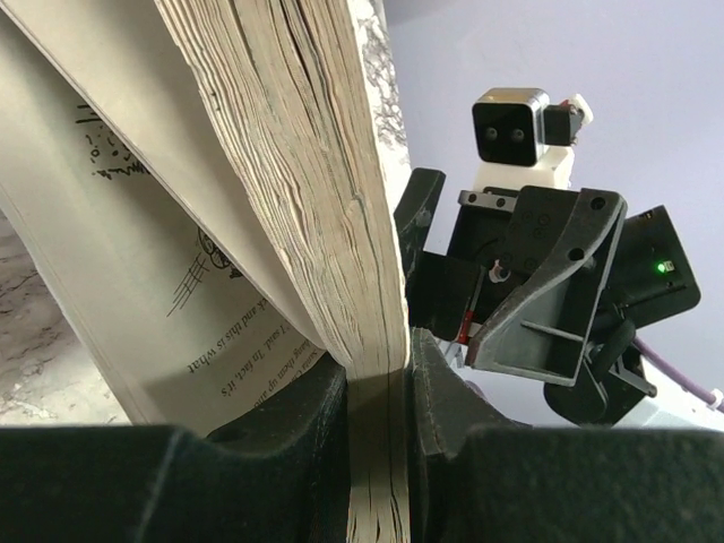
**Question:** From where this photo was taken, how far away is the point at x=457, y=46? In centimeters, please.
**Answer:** 64.3 cm

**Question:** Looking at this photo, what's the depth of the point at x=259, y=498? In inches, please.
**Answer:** 1.9 in

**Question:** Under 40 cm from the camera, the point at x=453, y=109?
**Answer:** Nope

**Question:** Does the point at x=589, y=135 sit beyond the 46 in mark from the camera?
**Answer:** Nope

